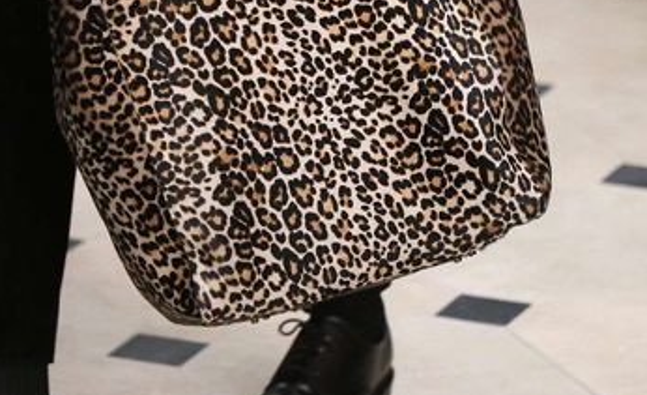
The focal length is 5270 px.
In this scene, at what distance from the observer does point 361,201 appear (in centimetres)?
563

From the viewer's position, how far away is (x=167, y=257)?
18.3 ft

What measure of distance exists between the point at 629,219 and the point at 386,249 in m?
2.72

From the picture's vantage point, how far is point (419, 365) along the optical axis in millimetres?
7385

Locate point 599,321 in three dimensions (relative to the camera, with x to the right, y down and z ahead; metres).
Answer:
(0.40, 0.18, 7.64)

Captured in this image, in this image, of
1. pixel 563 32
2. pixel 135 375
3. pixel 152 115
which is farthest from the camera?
pixel 563 32

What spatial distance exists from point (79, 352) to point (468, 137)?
1.91 meters

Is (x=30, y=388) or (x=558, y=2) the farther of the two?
(x=558, y=2)

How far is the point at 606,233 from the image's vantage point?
826cm

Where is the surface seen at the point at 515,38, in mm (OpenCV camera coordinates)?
(216, -179, 5944)

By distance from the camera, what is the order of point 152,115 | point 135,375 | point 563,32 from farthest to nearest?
point 563,32, point 135,375, point 152,115

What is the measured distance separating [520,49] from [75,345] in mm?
1725

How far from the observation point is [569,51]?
985cm

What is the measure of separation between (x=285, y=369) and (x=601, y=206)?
5.83 ft

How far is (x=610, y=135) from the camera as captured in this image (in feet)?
29.6

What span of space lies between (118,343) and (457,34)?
195 centimetres

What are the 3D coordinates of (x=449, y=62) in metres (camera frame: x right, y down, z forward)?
(0.14, -0.14, 5.65)

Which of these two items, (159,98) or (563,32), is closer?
(159,98)

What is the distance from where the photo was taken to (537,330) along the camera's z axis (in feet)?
24.9

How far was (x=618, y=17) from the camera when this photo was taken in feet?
33.5

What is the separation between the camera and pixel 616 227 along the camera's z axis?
8294 mm

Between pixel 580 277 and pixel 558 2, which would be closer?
pixel 580 277

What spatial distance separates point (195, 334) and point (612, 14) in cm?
284
